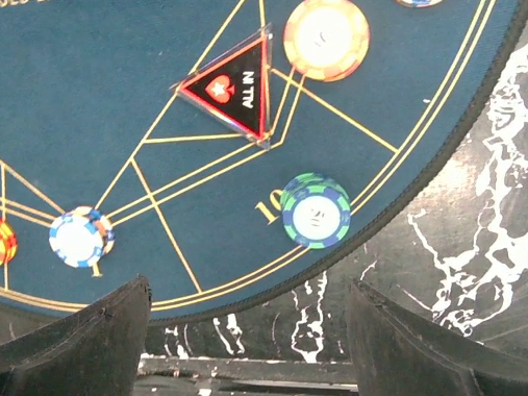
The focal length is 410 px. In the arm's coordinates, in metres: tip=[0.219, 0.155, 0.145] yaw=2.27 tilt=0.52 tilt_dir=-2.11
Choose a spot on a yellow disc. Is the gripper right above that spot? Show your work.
Yellow disc: pixel (326, 34)
Where the gripper would land: (280, 198)
Gap right in the picture ≈ 0.023 m
Gap up in the picture ≈ 0.092 m
Picture right, in the arm's axes = (cos(yaw), sin(yaw)) = (cos(2.27), sin(2.27)) = (-0.644, 0.765)
Picture up, in the arm's axes = (-sin(yaw), cos(yaw)) = (-0.765, -0.644)
Move = gap right * picture right + gap up * picture up = 0.023 * (-0.644, 0.765) + 0.092 * (-0.765, -0.644) = (-0.085, -0.042) m
New position = tip + move = (0.219, 0.155) + (-0.085, -0.042) = (0.134, 0.113) m
Length of the move = sqrt((-0.085)^2 + (-0.042)^2) = 0.095 m
Lined up (within 0.02 m)? 0.095 >= 0.02, so no
